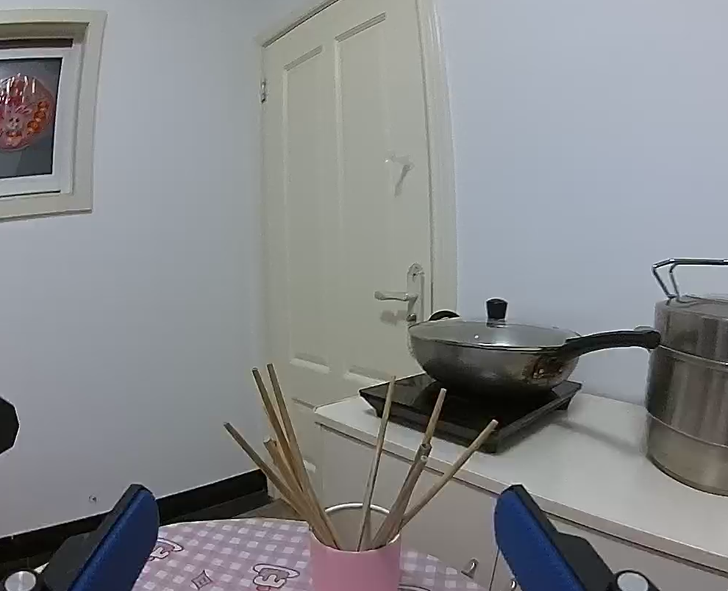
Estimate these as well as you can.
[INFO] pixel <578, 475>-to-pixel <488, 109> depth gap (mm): 518
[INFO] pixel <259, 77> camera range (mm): 1794
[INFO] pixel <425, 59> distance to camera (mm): 1152
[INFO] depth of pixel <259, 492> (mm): 1899
